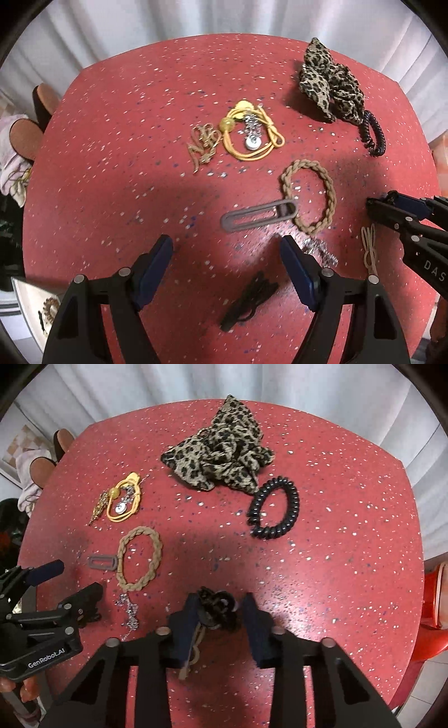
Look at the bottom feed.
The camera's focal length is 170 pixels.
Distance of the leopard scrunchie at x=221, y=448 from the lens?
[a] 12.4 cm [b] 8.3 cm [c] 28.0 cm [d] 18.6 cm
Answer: [a] 12.4 cm
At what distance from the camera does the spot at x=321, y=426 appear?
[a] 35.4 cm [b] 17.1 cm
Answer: [b] 17.1 cm
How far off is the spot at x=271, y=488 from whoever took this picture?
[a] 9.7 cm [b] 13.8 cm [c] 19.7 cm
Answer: [b] 13.8 cm
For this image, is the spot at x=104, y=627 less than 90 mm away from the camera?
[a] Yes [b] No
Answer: [b] No
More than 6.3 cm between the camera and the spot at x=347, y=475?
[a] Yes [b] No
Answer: [a] Yes
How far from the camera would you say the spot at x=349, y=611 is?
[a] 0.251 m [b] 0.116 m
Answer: [b] 0.116 m
